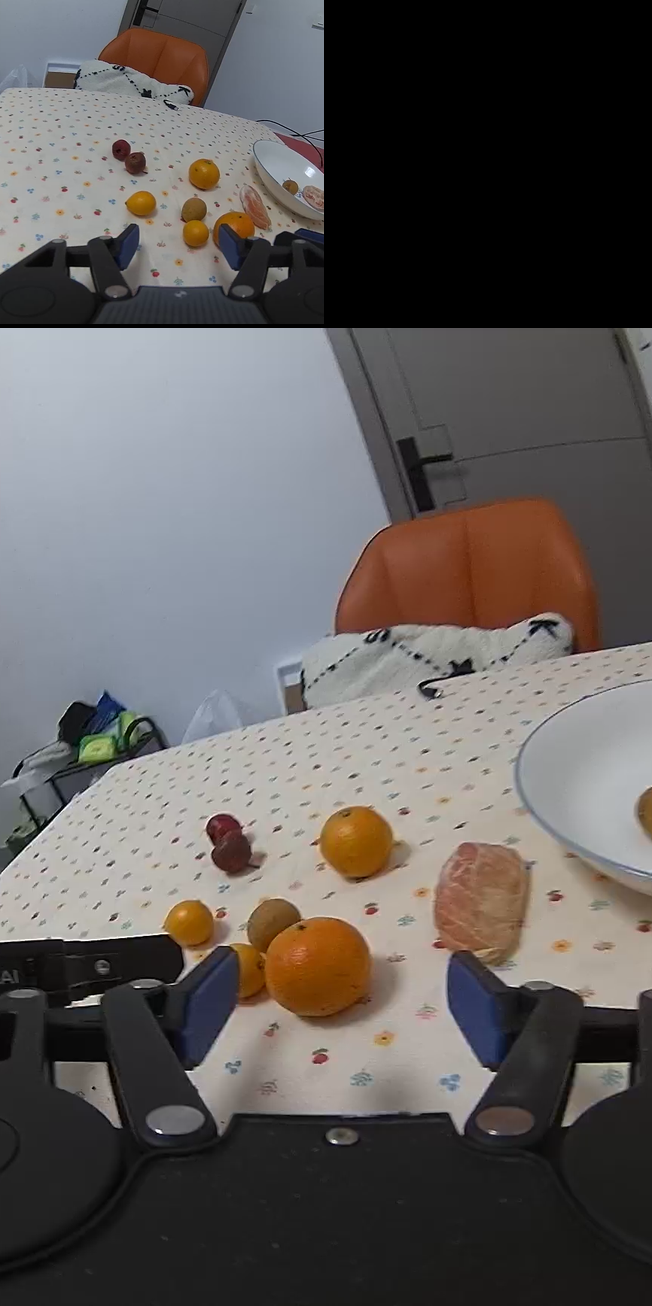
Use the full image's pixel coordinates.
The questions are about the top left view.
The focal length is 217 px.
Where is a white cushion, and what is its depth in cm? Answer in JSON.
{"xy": [130, 82], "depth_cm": 76.7}
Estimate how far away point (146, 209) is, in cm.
20.8
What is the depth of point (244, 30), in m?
1.384
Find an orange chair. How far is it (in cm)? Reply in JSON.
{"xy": [158, 55], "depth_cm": 85.8}
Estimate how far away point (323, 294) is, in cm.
4.9
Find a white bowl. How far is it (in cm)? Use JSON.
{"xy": [276, 169], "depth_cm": 39.3}
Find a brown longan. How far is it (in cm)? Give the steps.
Position in the image: (194, 209)
Opposite edges: (181, 211), (206, 208)
Size in the image = sqrt((206 - 181)^2 + (211 - 208)^2) = 25 px
True size ≈ 2.6 cm
Depth = focal length * true size / size in the image = 217 * 2.6 / 25 = 22.6 cm
